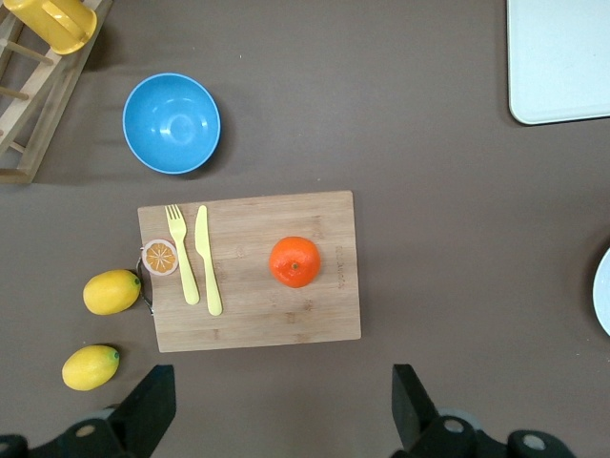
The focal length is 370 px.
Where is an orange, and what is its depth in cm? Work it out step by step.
Location: (295, 261)
Edges: (287, 285), (303, 237)
Span in pixels = √((303 − 287)² + (285 − 237)²) = 51 px
True span ≈ 7.3 cm
Depth = focal length × true span / span in pixels = 370 × 7.3 / 51 = 53.0 cm
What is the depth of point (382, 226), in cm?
58.0
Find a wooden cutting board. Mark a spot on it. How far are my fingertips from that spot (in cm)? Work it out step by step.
Where the fingertips would meet: at (284, 372), depth ≈ 16.4 cm
Wooden cutting board: at (265, 312), depth ≈ 58.9 cm
Ahead = object depth − fingertip depth = 58.9 − 16.4 = 42.5 cm
Right of the fingertips ≈ -5.7 cm
Down from the fingertips ≈ 6.4 cm
Total distance = √(ahead² + right² + down²) = √(42.5² + (-5.7)² + 6.4²) = 43.4 cm
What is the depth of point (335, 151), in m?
0.56
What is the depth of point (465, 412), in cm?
62.3
